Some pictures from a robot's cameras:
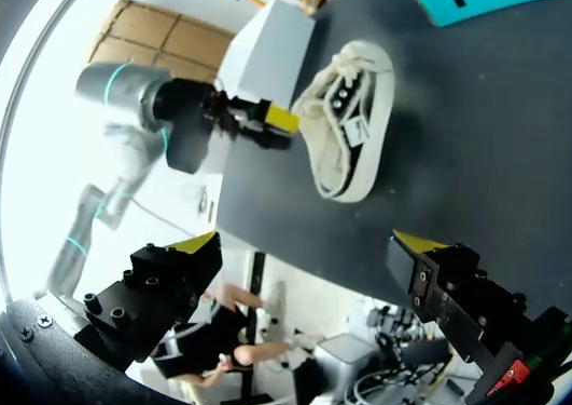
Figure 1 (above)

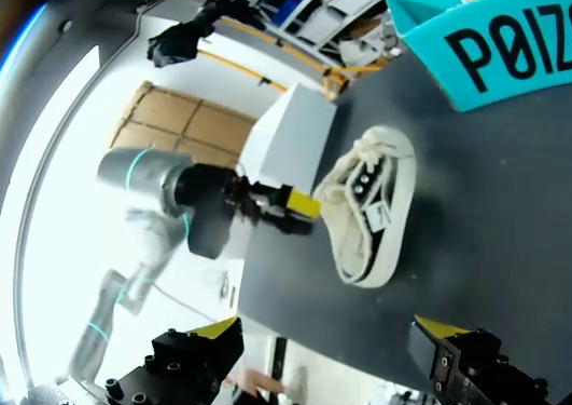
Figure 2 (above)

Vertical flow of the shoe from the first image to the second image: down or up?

Down

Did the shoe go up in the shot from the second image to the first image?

Yes

